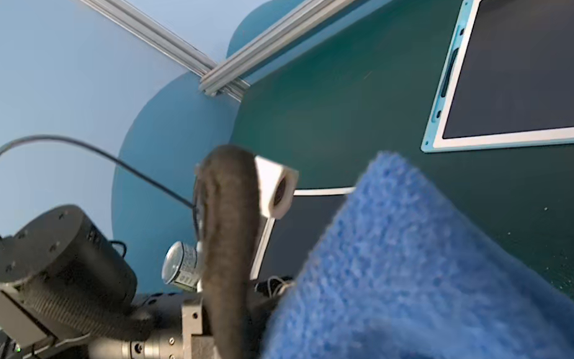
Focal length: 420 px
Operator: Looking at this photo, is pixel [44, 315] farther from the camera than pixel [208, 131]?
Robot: no
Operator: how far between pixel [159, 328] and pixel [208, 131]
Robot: about 72 centimeters
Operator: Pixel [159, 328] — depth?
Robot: about 25 centimeters
